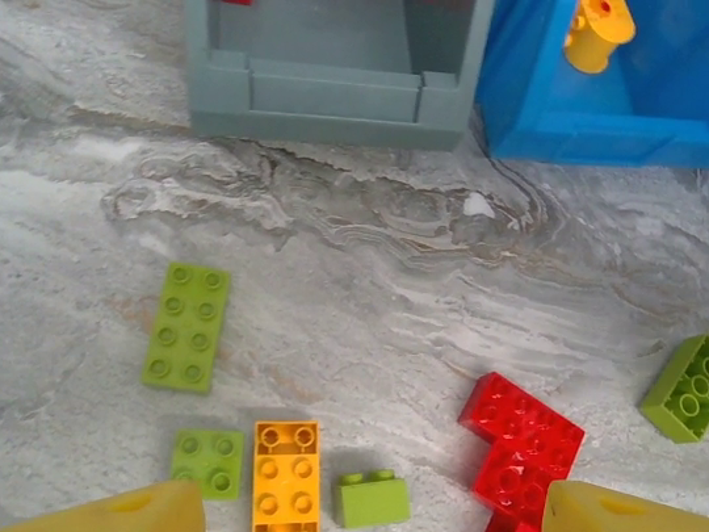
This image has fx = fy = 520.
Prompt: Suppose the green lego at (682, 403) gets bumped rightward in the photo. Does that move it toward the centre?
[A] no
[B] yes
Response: A

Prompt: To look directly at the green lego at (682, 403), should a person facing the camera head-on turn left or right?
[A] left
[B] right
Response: A

